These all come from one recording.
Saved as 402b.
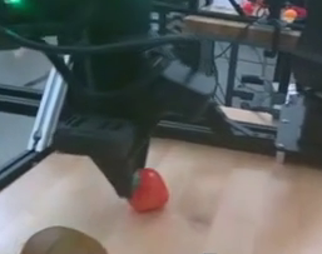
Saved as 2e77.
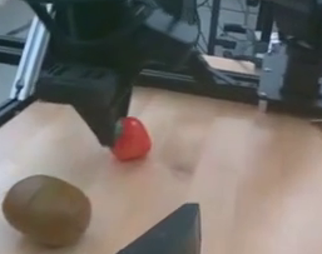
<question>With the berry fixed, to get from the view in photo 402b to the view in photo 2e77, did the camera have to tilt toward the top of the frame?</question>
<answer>no</answer>
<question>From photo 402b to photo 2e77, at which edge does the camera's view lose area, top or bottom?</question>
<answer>top</answer>
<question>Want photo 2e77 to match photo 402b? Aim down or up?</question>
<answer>up</answer>
